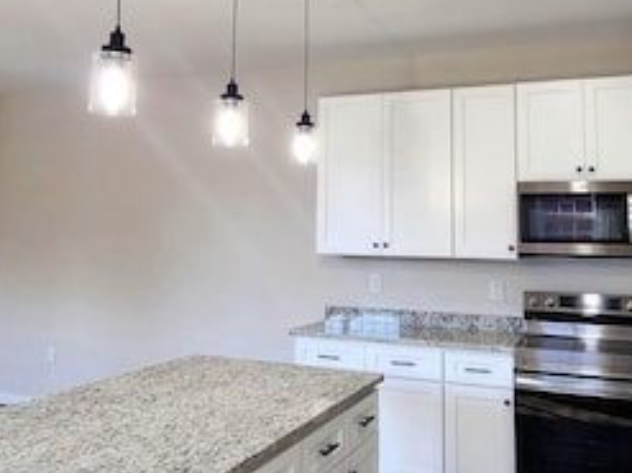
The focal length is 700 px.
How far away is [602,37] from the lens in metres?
4.07

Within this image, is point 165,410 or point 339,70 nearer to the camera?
point 165,410

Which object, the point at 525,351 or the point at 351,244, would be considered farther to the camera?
the point at 351,244

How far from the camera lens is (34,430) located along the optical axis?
2007 mm

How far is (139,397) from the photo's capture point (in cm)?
241

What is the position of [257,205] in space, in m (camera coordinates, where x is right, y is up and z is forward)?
(-0.42, 0.23, 4.97)

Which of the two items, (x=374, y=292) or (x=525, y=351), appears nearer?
(x=525, y=351)

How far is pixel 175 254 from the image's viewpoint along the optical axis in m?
5.25

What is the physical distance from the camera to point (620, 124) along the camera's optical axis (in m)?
3.74

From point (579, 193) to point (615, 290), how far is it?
2.11 feet

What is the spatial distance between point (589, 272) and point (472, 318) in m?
0.73

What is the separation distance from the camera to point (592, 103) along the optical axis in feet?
12.4

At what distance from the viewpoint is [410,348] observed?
389cm

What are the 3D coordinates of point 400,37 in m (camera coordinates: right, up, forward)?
(0.51, 1.21, 4.14)

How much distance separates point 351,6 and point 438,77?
1.09 meters

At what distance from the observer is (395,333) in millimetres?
4134

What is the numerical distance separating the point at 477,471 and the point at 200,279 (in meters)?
2.32

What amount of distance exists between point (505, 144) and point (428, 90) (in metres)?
0.57

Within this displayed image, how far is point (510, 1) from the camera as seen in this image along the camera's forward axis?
3.48 metres

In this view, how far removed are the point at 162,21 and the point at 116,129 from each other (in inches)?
69.3

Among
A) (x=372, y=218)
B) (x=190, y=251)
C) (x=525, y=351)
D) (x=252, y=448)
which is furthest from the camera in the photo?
(x=190, y=251)

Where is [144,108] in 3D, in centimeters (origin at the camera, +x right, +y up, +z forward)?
(-133, 101, 535)

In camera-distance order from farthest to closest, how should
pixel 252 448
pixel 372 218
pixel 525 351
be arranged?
pixel 372 218 > pixel 525 351 > pixel 252 448
